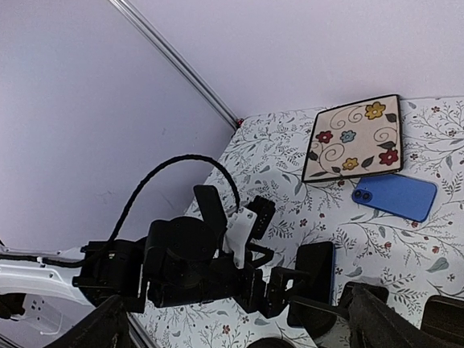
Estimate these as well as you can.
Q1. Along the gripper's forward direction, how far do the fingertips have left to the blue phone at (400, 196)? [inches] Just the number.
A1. 10.8

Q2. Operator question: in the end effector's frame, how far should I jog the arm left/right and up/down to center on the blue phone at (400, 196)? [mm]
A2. 271 to the right, then 116 down

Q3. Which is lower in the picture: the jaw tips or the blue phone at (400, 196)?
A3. the jaw tips

